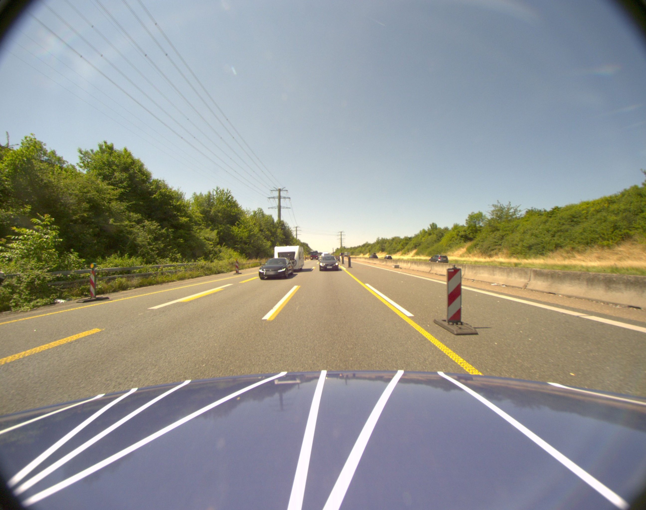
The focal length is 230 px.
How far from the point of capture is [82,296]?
32.6 ft

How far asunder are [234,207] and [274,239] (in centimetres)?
2084

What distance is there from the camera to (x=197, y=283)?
15.2 metres

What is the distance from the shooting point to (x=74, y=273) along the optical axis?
10.2m

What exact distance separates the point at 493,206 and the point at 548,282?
45.4 metres

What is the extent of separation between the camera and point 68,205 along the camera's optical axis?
43.4 ft

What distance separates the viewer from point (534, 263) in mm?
26817

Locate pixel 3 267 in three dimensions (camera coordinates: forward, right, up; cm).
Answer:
(919, -1299, -42)

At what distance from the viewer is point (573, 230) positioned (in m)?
27.9

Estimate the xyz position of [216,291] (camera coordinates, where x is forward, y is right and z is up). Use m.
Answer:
(11.13, -5.28, -1.67)

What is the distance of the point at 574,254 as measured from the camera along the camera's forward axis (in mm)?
26310

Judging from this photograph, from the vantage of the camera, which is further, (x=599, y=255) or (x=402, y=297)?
(x=599, y=255)

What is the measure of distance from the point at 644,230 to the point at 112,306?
139 ft

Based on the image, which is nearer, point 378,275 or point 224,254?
point 378,275

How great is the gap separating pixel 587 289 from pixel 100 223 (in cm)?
2442

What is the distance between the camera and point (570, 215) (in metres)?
29.4

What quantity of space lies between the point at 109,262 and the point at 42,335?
12.2 meters

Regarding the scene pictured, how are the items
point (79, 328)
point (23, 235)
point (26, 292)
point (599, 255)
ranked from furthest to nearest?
point (599, 255) > point (23, 235) > point (26, 292) > point (79, 328)

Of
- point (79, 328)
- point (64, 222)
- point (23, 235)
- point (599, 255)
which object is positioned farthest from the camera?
point (599, 255)

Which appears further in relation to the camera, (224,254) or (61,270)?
(224,254)

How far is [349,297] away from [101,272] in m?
12.6

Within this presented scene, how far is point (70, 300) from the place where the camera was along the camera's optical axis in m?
9.44

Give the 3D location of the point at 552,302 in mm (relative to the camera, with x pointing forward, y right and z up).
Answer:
(6794, 6848, -1358)
